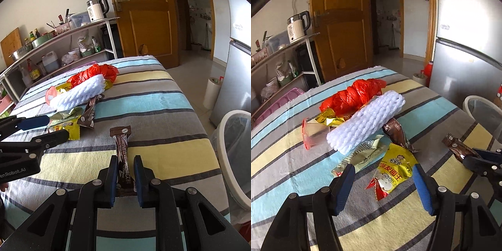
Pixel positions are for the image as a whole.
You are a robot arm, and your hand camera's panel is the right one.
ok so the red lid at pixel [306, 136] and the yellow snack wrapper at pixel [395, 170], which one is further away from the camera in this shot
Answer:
red lid
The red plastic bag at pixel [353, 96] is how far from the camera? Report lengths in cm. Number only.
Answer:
19.0
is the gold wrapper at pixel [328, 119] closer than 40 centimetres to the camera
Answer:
yes
